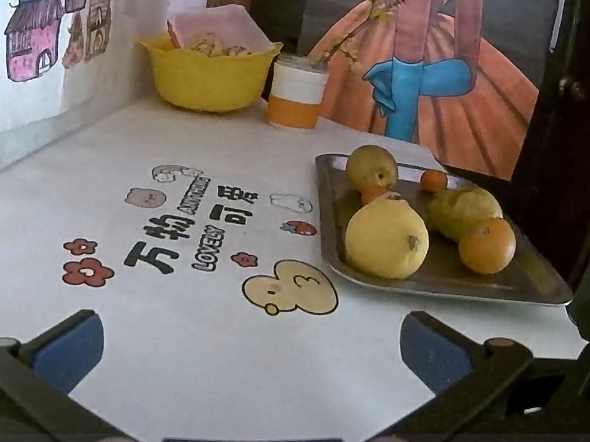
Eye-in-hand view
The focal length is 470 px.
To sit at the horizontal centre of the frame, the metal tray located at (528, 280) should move left.
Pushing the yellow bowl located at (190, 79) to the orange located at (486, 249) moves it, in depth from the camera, closer
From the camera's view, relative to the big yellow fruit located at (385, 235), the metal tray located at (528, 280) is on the right.
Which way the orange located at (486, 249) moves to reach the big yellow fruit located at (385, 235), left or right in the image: left.
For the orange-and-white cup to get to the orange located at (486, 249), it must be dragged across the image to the right.
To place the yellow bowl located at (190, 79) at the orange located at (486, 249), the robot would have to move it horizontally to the right in the image.
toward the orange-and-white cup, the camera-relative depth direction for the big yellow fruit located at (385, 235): farther
